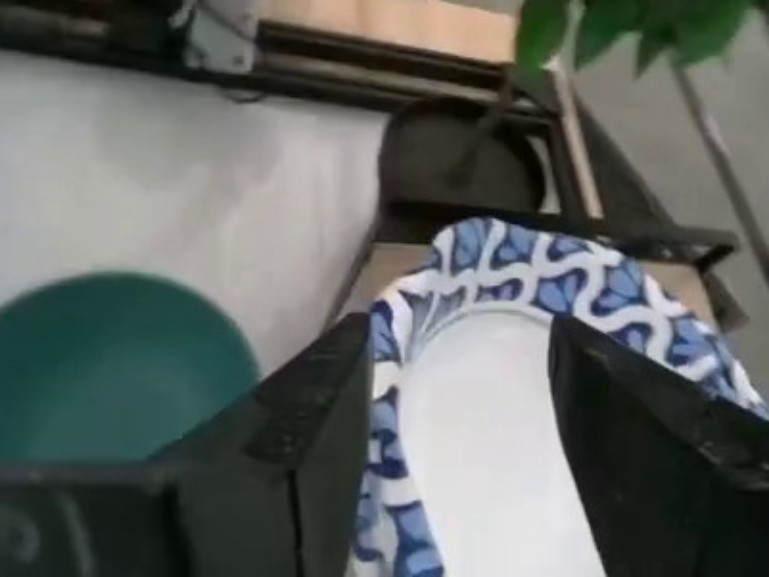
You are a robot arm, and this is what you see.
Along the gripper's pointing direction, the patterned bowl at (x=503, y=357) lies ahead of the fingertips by 13.7 cm.
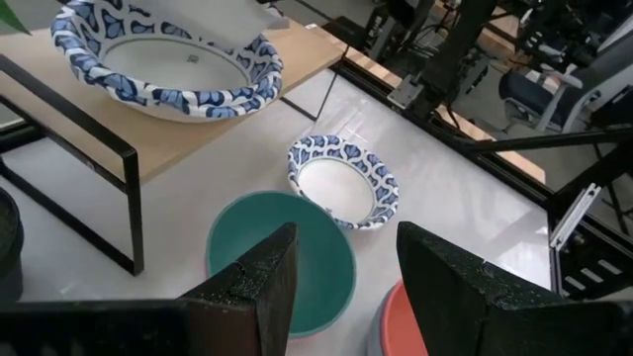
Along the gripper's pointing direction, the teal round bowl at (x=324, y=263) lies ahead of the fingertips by 20.3 cm.
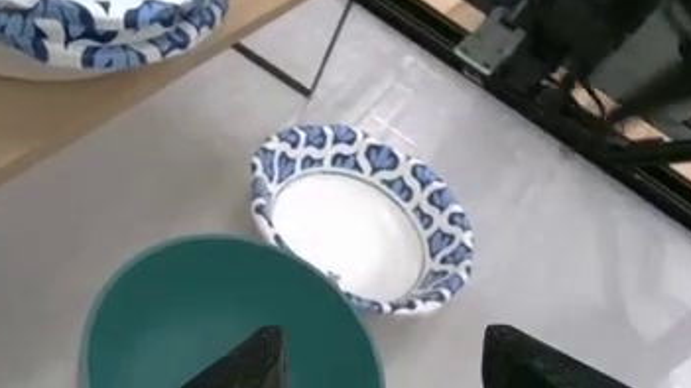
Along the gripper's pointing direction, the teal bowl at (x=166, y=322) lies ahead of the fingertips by 20.1 cm.
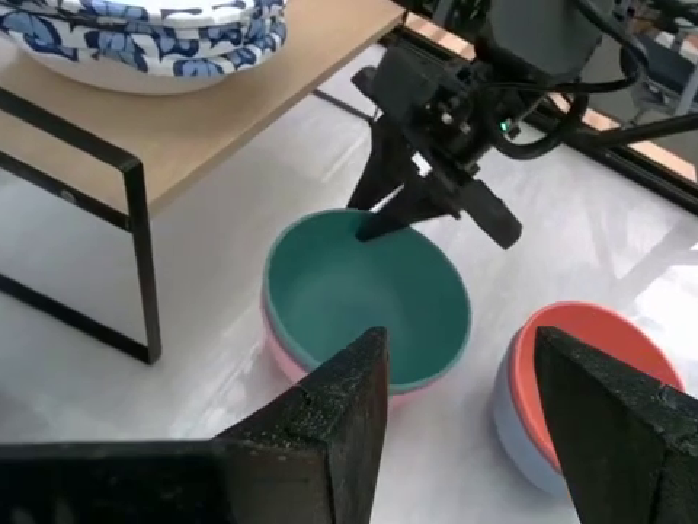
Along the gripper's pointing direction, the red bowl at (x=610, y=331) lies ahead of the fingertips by 25.3 cm.
